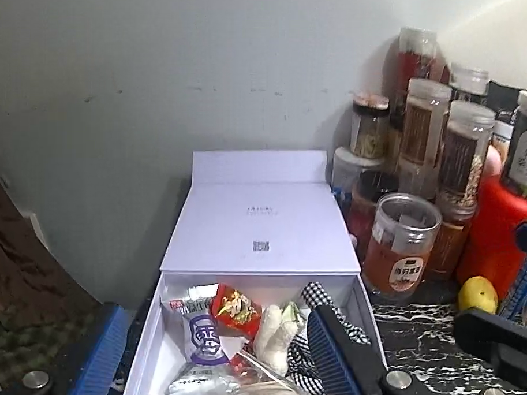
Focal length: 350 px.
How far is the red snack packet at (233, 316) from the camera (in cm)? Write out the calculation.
Actual size ≈ 3.8 cm
Opposite edges: (227, 327), (245, 296)
Apparent size = √((245 - 227)² + (327 - 296)²) = 36 px
Distance = focal length · actual size / apparent size = 350 · 3.8 / 36 = 36.9 cm
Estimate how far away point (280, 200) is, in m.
0.510
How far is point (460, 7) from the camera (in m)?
0.374
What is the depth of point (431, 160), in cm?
38.5
